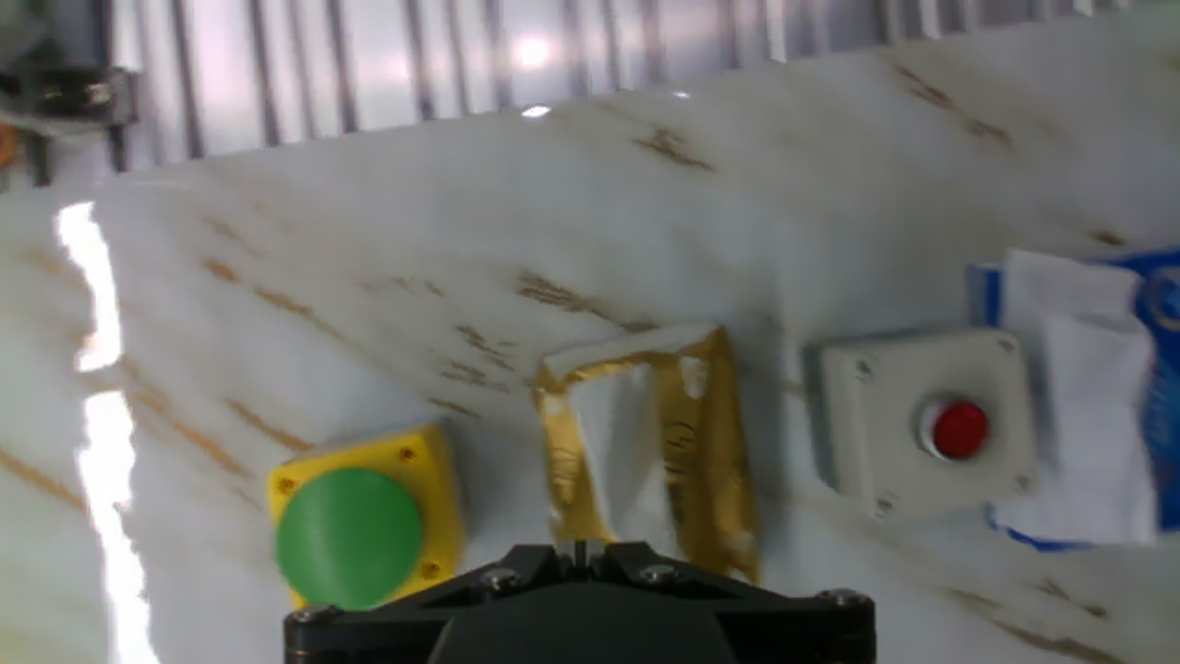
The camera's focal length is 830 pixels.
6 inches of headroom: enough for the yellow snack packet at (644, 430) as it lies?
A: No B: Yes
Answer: B: Yes
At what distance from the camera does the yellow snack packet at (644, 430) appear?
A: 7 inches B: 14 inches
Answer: B: 14 inches
